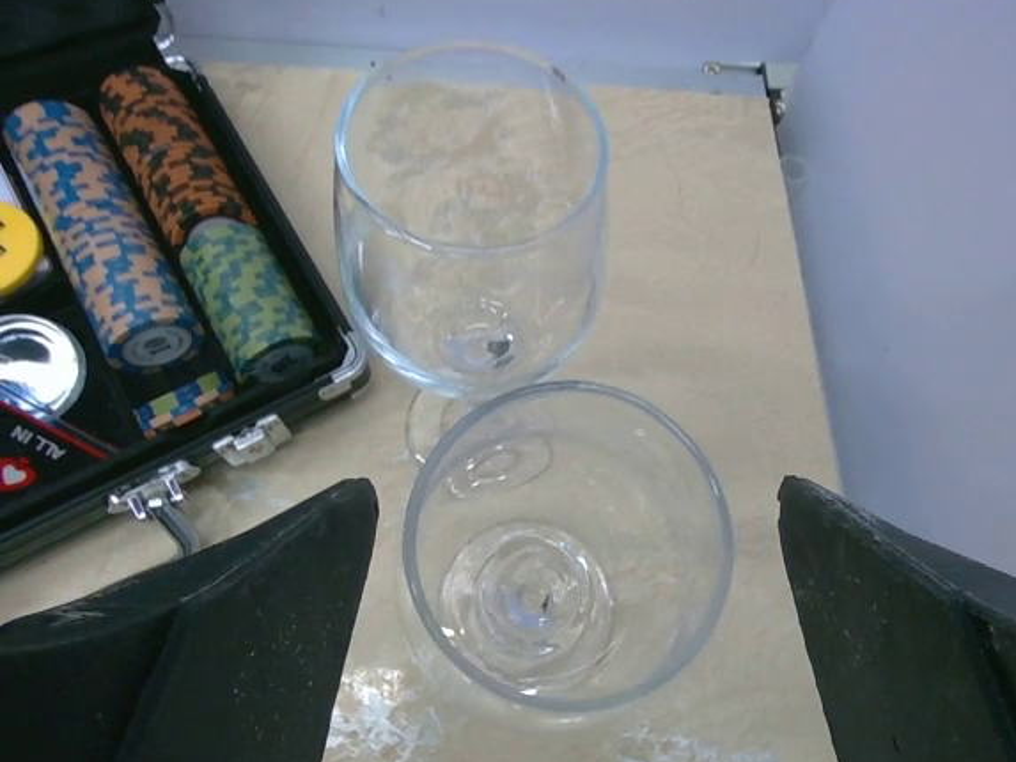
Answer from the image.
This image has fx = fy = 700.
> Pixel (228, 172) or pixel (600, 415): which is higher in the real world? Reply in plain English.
Pixel (228, 172) is higher.
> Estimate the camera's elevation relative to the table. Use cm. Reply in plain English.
The camera is at 32.3 cm.
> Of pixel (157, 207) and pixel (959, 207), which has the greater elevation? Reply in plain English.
It's pixel (959, 207).
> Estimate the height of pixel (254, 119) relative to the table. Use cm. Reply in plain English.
It's 0.0 cm up.
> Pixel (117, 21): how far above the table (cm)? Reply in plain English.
It's 4.5 cm up.
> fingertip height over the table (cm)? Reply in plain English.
The tips are 17.8 cm up.
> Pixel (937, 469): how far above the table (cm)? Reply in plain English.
It's 5.3 cm up.
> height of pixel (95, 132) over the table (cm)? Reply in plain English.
It's 3.5 cm up.
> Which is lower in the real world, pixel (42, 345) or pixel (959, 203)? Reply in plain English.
It's pixel (42, 345).
